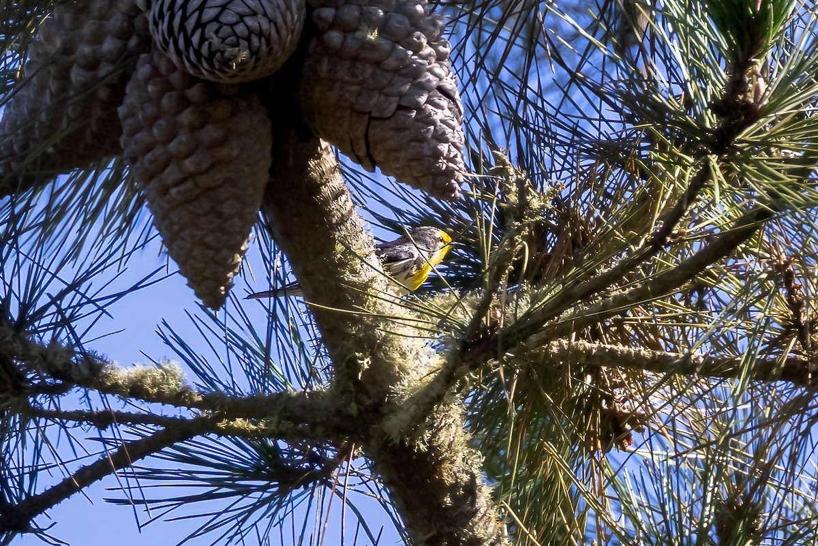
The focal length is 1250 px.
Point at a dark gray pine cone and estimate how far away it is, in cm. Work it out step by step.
Position in the image: (198, 168)
Edge pixels: (161, 52), (222, 302)
Span in pixels = sqrt((222 - 161)**2 + (302 - 52)**2) = 257 px
Real span ~ 13.3 cm
Depth = focal length * real span / span in pixels = 1250 * 13.3 / 257 = 64.7 cm
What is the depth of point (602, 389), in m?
0.86
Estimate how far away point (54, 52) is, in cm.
66.6
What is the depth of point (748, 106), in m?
0.60
